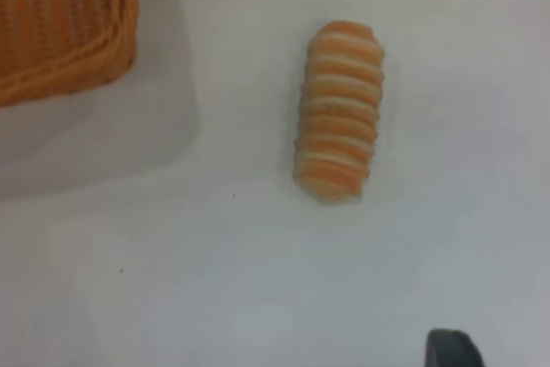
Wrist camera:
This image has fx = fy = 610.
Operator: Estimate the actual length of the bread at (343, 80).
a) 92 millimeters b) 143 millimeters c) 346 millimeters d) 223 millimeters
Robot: b)
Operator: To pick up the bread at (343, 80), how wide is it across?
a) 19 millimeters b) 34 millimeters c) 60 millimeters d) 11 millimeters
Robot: c)
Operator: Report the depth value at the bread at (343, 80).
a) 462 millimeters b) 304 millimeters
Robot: a)
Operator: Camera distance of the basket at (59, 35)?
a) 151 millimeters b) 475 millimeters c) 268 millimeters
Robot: b)
